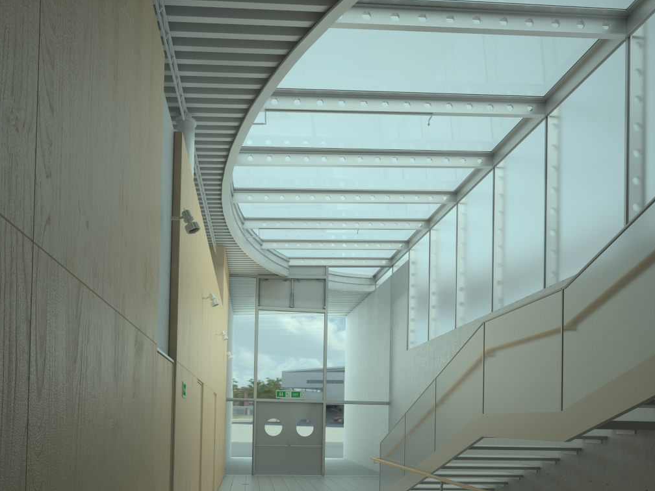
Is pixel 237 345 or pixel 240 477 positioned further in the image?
pixel 237 345

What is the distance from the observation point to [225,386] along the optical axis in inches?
555

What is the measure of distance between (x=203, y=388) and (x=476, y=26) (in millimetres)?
5400

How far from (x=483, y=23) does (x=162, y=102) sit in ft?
13.2

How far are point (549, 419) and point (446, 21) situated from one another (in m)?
4.42

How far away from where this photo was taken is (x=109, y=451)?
2.45 m

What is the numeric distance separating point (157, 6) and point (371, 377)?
12036mm

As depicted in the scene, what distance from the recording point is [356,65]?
7.73 metres

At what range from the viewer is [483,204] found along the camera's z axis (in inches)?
416

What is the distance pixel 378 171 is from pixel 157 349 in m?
7.50

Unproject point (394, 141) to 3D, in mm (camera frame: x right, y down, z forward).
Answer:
(1079, -1577, 9753)

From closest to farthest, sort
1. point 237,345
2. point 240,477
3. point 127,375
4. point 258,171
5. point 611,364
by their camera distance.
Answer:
point 127,375
point 611,364
point 258,171
point 240,477
point 237,345

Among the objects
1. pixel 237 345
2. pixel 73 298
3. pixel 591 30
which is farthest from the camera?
pixel 237 345

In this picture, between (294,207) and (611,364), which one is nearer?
(611,364)

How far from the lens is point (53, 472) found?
173 centimetres

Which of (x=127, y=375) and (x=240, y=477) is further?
(x=240, y=477)

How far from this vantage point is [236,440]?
1466cm

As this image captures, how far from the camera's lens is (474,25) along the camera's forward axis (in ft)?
22.4

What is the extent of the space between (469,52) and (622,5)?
1628 mm

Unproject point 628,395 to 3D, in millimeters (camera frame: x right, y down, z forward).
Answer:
(1993, 962, 3537)

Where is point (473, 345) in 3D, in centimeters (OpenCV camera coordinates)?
(166, 110, 622)

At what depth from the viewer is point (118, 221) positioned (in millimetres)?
2846

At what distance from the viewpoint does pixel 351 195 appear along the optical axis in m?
11.7
